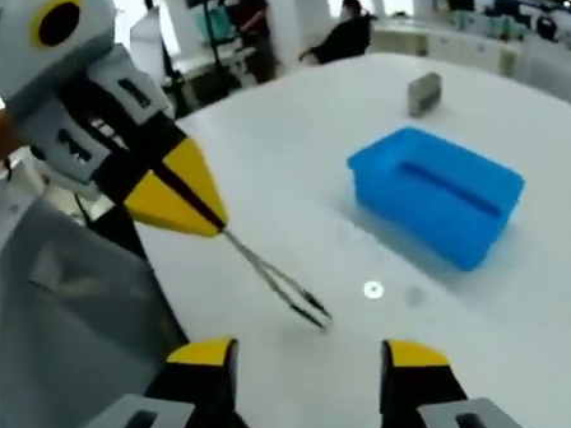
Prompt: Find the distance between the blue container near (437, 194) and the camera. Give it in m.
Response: 0.28 m

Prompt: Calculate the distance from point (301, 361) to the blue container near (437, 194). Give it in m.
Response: 0.24 m

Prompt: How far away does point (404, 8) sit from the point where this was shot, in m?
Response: 3.75 m

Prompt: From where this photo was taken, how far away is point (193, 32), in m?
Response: 3.26 m

